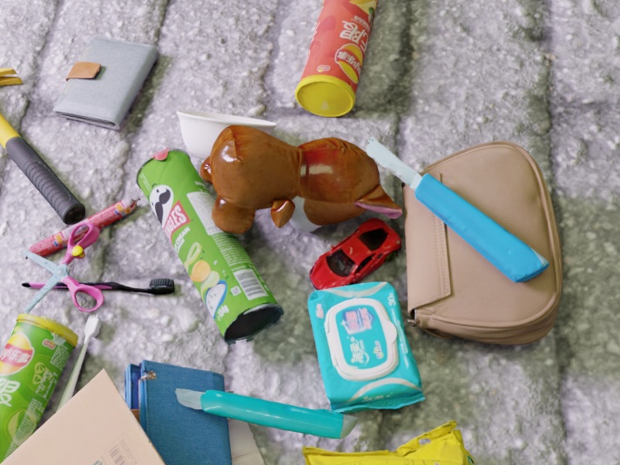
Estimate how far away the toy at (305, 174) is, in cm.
85.8
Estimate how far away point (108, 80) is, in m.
1.038
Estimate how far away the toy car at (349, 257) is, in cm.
86.2
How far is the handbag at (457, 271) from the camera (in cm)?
80.5
